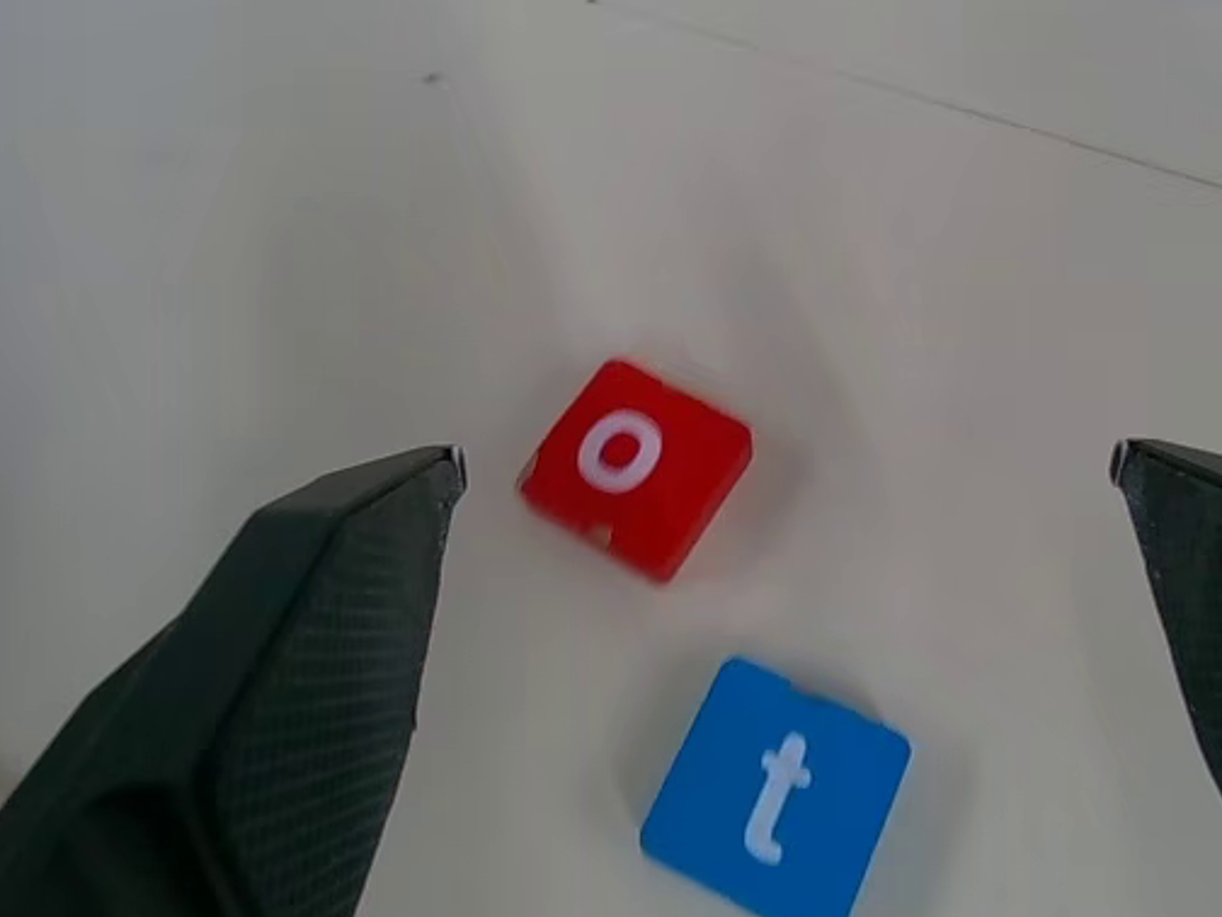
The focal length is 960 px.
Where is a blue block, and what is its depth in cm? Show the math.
Position in the image: (772, 806)
Edges: (732, 900), (828, 701)
Span in pixels = √((828 - 732)² + (900 - 701)²) = 221 px
Real span ≈ 3.1 cm
Depth = focal length · real span / span in pixels = 960 · 3.1 / 221 = 13.5 cm
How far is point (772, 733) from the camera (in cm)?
14.6
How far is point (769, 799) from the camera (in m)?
0.141
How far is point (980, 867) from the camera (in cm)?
13.5
